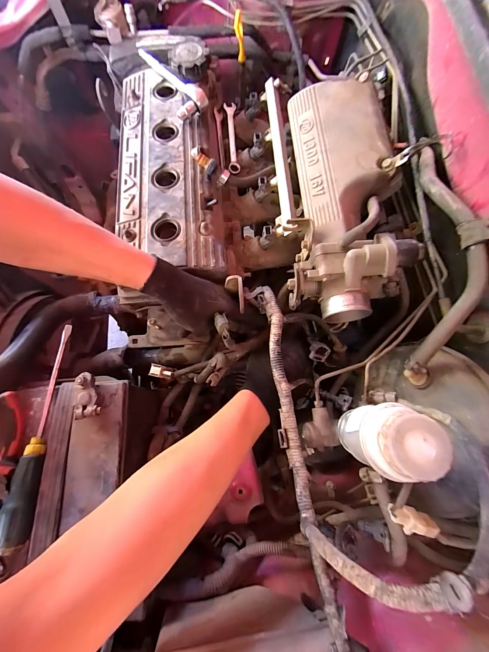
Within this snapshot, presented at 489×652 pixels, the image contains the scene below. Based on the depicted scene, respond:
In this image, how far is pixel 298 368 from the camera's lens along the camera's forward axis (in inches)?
14.24

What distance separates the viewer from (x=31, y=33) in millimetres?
459

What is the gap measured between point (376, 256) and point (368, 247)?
0.049ft

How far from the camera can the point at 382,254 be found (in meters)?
0.302

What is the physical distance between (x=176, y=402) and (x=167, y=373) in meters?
0.103

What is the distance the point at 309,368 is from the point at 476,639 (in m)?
0.264

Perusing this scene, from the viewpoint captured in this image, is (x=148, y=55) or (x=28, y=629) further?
(x=148, y=55)

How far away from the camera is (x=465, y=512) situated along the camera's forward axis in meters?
0.282

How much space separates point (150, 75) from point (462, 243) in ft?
1.751

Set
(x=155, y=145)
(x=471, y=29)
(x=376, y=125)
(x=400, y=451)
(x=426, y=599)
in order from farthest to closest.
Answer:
(x=155, y=145), (x=376, y=125), (x=471, y=29), (x=400, y=451), (x=426, y=599)

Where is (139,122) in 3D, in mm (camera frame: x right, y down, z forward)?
(-167, -322, 422)

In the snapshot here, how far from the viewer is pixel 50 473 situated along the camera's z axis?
0.285 meters

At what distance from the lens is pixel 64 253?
0.860 feet

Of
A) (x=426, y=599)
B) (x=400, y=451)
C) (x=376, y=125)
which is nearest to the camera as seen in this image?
(x=426, y=599)

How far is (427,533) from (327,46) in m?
0.838

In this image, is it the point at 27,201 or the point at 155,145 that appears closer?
the point at 27,201

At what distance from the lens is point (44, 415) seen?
0.319m

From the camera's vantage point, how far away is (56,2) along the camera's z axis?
43.3cm

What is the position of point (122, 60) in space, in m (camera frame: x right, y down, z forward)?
(-0.207, -0.452, 0.453)

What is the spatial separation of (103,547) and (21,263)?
0.867 feet

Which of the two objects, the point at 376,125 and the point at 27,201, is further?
the point at 376,125

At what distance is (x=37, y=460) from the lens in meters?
0.297

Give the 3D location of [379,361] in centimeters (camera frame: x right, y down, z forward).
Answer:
(19.5, 5.1, 38.4)
